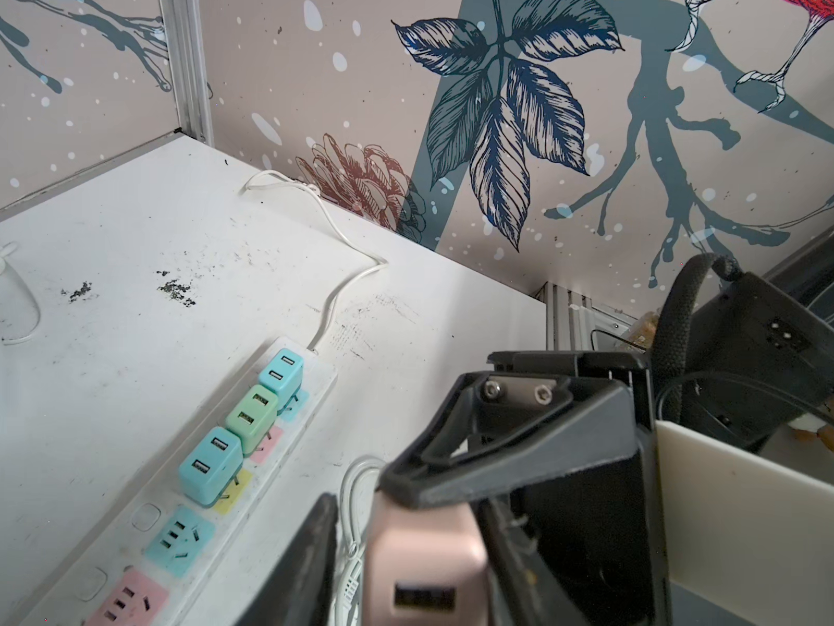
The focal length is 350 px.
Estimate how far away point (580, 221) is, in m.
0.57
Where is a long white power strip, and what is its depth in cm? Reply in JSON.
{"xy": [110, 566], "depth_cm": 24.1}
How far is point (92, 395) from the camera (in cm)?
33.0
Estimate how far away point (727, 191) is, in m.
0.48
